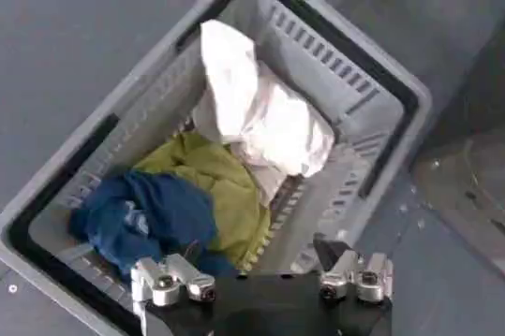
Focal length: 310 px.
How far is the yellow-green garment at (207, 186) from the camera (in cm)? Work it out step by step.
Physical span ≈ 21.8 cm
Opposite edges: (167, 143), (260, 245)
Span in pixels = √((260 − 167)² + (245 − 143)²) = 138 px
Depth = focal length × physical span / span in pixels = 310 × 21.8 / 138 = 49.0 cm
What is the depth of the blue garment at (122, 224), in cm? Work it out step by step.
Physical span ≈ 17.2 cm
Opposite edges: (70, 226), (213, 221)
Span in pixels = √((213 − 70)² + (226 − 221)²) = 143 px
Depth = focal length × physical span / span in pixels = 310 × 17.2 / 143 = 37.3 cm
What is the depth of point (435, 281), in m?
0.581
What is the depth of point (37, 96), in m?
0.491
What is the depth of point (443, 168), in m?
0.522
